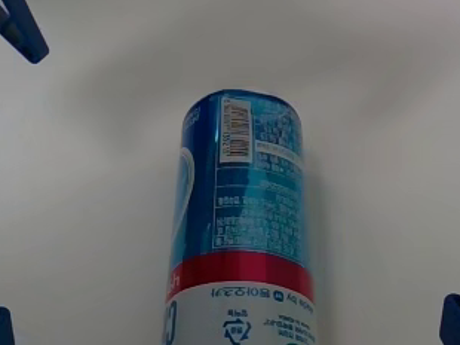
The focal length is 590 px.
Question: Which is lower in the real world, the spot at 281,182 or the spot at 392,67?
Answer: the spot at 392,67

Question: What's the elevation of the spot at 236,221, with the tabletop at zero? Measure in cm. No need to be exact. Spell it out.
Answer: five centimetres

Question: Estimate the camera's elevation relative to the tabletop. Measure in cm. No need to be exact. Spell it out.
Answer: twenty-two centimetres

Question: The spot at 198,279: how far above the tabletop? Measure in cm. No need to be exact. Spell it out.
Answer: five centimetres

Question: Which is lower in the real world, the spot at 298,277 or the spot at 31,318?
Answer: the spot at 31,318

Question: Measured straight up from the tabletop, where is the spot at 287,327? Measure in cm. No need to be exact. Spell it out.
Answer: four centimetres

